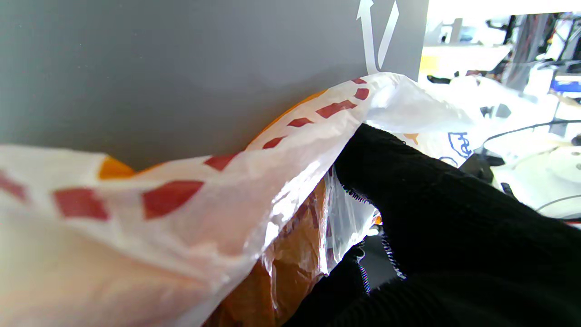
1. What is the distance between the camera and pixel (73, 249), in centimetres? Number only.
4.7
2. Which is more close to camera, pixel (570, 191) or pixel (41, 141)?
pixel (41, 141)
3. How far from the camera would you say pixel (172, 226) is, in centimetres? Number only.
5.3
